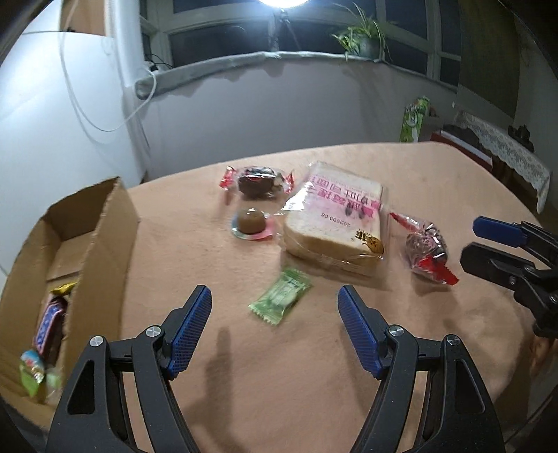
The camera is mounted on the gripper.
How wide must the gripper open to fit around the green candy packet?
2.1 cm
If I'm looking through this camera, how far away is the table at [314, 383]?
10.5 cm
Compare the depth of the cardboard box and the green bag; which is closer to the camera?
The cardboard box
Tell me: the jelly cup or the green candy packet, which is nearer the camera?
The green candy packet
